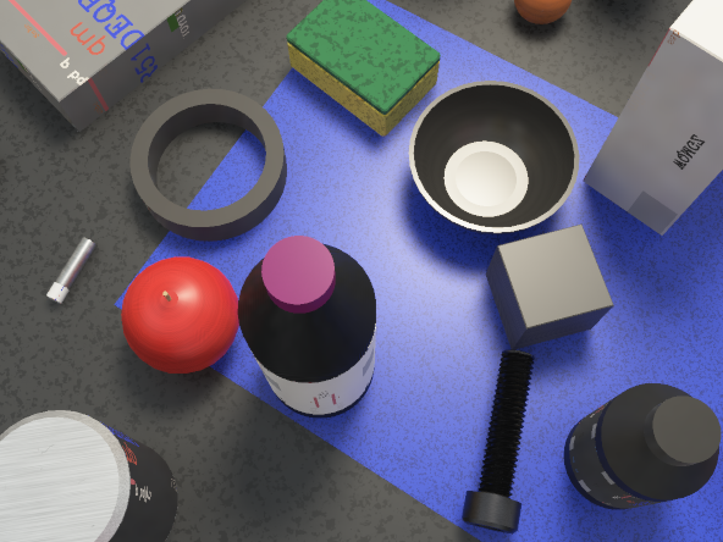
Tell me the distance between the camera and the spot at (x=274, y=371). Report lengths in centimeters. Leave out the unit. -> 38.9
Give me the depth of the spot at (x=318, y=21). Report lengths in centimeters. Leave out the unit. -> 54.3
Depth-wise, the box @ (x=715, y=87) or the bowl @ (x=494, y=156): which comes first? -> box
is the camera less than 100 cm away from the battery @ (x=71, y=270)
Return a boolean. -> true
Depth of the spot at (x=655, y=170) from the viewer (centimeters)? Leave out the unit. -> 48.0
Give me the range from the camera to the spot at (x=114, y=258). Report lengths in centimeters. Leave out the unit. -> 52.8
Let me know the depth of the spot at (x=181, y=46). Report lengths in centimeters. Leave out the unit. -> 57.4
